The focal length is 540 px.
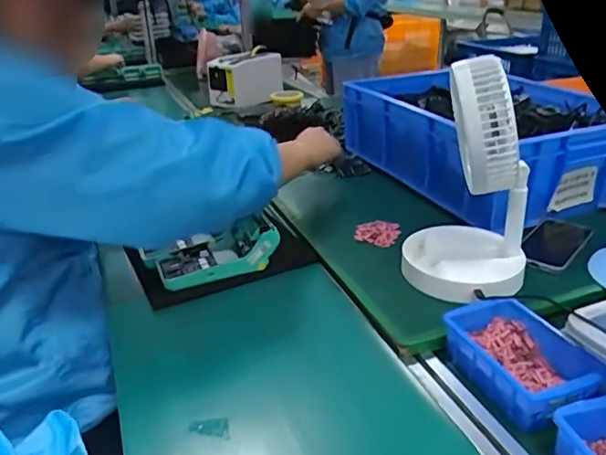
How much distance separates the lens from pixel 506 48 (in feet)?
5.924

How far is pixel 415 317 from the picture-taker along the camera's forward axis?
684 mm

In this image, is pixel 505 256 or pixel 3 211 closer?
pixel 3 211

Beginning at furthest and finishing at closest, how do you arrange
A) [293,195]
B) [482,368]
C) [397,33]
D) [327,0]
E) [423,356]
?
1. [397,33]
2. [327,0]
3. [293,195]
4. [423,356]
5. [482,368]

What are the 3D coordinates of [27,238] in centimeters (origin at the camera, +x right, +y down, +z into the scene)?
(-31.9, 1.2, 62.5)

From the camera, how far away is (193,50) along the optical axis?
6.053 ft

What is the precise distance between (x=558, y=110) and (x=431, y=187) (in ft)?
0.803

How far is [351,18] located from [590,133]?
4.161ft

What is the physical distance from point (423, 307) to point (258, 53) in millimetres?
1059

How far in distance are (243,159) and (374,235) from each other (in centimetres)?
24.7

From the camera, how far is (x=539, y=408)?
499mm

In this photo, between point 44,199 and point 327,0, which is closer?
point 44,199

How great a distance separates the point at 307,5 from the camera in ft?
6.108

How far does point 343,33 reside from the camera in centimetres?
188.9

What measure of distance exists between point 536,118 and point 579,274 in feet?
1.017

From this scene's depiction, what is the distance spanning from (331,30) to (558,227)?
1280 millimetres

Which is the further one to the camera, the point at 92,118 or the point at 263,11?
the point at 263,11

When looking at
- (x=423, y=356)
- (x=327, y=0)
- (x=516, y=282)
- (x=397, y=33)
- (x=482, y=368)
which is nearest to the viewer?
(x=482, y=368)

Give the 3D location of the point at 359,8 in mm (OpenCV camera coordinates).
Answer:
(188, -731, 1802)

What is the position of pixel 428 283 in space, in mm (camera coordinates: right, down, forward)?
(158, 71, 680)

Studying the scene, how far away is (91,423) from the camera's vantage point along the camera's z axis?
0.723 meters

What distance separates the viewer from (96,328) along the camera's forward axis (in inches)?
29.07

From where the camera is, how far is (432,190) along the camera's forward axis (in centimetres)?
89.9
